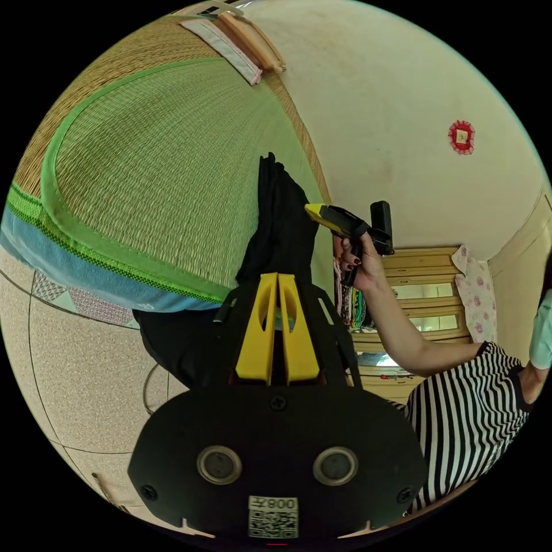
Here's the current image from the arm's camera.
The green mat at [160, 172] sits one hundred twenty-three millimetres from the camera.
The camera's distance to the spot at pixel [328, 245] comes out to one thousand fifty-two millimetres.
From the look of it, the spot at pixel [214, 198] is one hundred ninety-nine millimetres from the camera.
For the spot at pixel [358, 315] versus the spot at pixel [167, 299], closer to the camera is the spot at pixel [167, 299].
The spot at pixel [394, 380] is at a depth of one thousand four hundred two millimetres.
The spot at pixel [286, 188] has a depth from the camera of three hundred sixty-four millimetres.
From the green mat at [160, 172] to the spot at pixel [214, 198] it is eighty-five millimetres.
